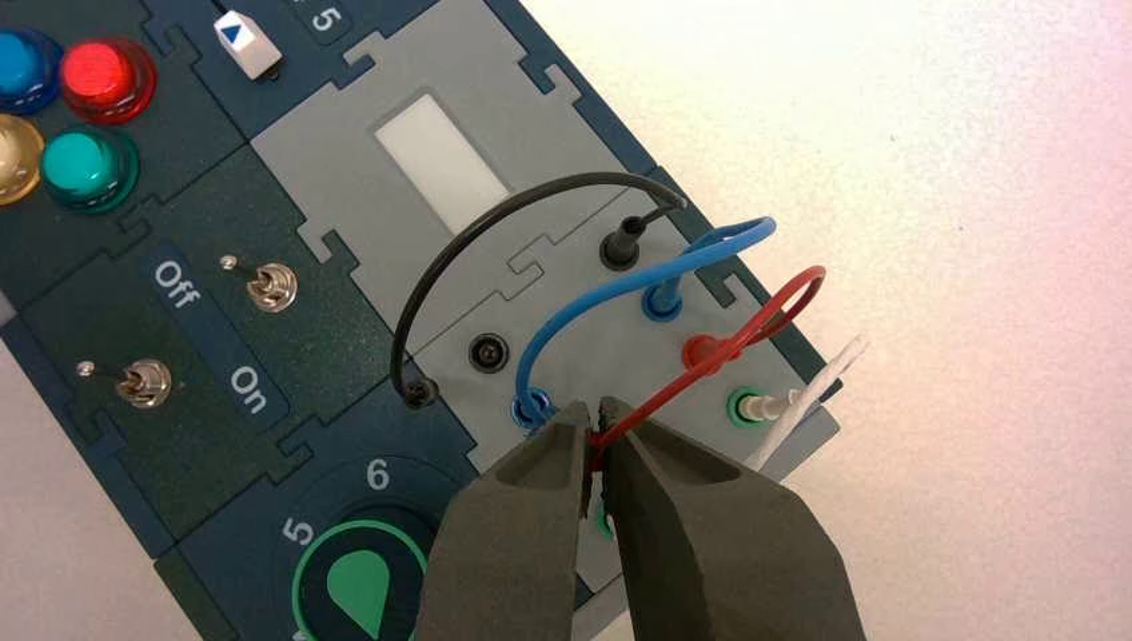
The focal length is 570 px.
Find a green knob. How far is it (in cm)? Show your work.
Position in the image: (92, 154)
Endpoints: (80, 210), (98, 129)
Size in the image = sqrt((98 - 80)^2 + (210 - 129)^2) = 83 px
Real size ≈ 2.9 cm
Depth = focal length * real size / size in the image = 570 * 2.9 / 83 = 19.9 cm
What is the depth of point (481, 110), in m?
0.20
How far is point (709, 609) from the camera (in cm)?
6.9
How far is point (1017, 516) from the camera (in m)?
0.27
